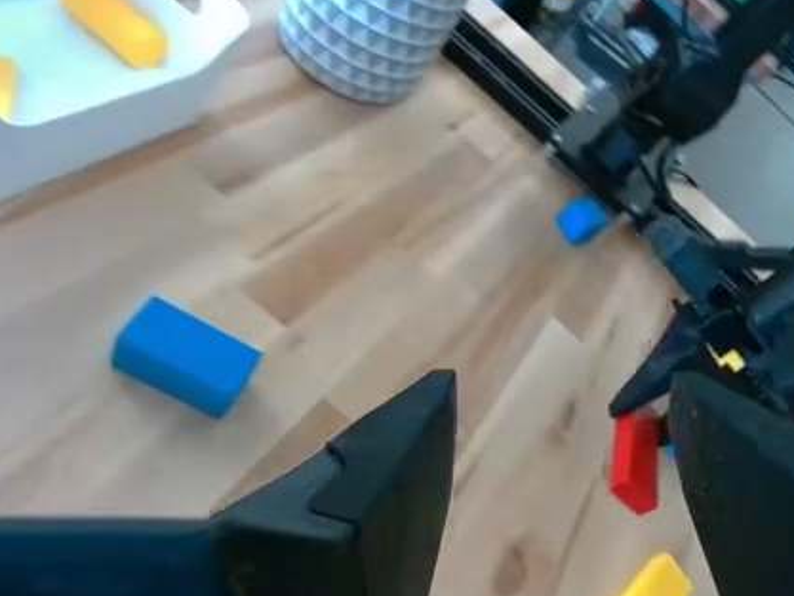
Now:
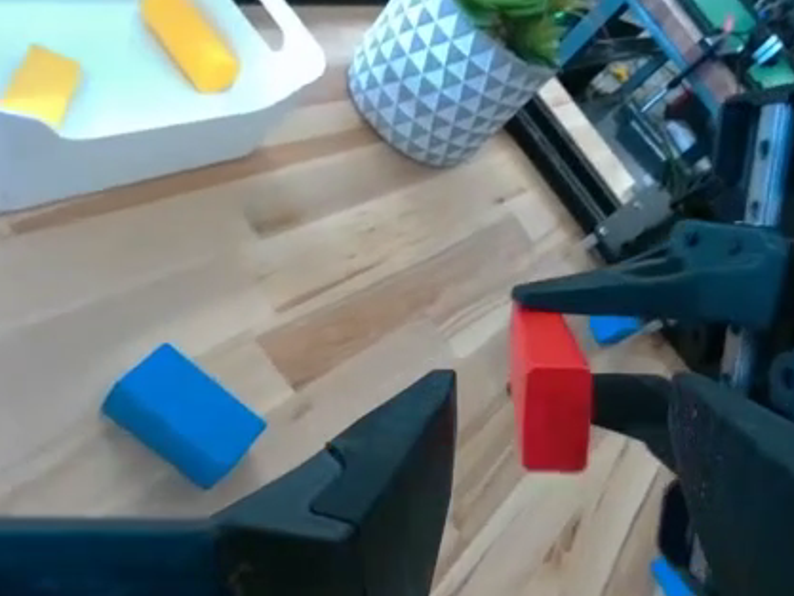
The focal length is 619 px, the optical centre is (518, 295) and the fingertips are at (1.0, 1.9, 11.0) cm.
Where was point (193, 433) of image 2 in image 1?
[197, 371]
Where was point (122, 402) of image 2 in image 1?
[128, 354]
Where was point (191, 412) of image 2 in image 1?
[190, 351]
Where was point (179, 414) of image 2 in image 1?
[180, 354]
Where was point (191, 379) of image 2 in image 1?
[186, 325]
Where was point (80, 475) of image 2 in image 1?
[105, 421]
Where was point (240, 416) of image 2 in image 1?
[239, 351]
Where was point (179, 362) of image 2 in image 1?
[171, 311]
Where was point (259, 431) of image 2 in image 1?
[257, 361]
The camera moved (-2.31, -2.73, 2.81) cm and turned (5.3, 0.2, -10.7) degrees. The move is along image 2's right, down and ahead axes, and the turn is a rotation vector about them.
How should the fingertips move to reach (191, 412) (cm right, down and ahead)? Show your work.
Match in image 1: (190, 351)
Lens distortion: small
Corrected for the turn = (190, 351) rotated by (-5.3, -0.2, 10.7) degrees = (174, 346)
Disparity in y = 346 - 412 = -66 px
Pixels from centre = 346 - 295 = 51 px
Depth = (focal length * move down - pixels from centre * move ahead) / disparity = (619 * (-2.73) - 51 * 2.81) / (-66) = (-1689.87 - 143.31) / (-66) = -1833.18 / (-66) = 27.8 cm
Right of the camera: about -14.9 cm
Down from the camera: about 5.3 cm
From the fingertips = (right, down, depth) - fingertips = (-14.9, 5.3, 27.8) - (1.0, 1.9, 11.0) = (-15.9, 3.4, 16.8) cm
If I closed now, would that point be between the fingertips? no
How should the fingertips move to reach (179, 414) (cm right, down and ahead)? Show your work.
Match in image 1: (180, 354)
Lens distortion: small
Corrected for the turn = (180, 354) rotated by (-5.3, -0.2, 10.7) degrees = (164, 347)
Disparity in y = 347 - 414 = -67 px
Pixels from centre = 347 - 295 = 52 px
Depth = (focal length * move down - pixels from centre * move ahead) / disparity = (619 * (-2.73) - 52 * 2.81) / (-67) = (-1689.87 - 146.12) / (-67) = -1835.99 / (-67) = 27.4 cm
Right of the camera = (x - centre x) * depth / focal length = (179 - 518) * 27.4 / 619 = -15.0 cm
Down from the camera = (y - centre y) * depth / focal length = (414 - 295) * 27.4 / 619 = 5.3 cm
From the fingertips = (right, down, depth) - fingertips = (-15.0, 5.3, 27.4) - (1.0, 1.9, 11.0) = (-16.0, 3.4, 16.4) cm
If I closed now, would that point be between the fingertips? no
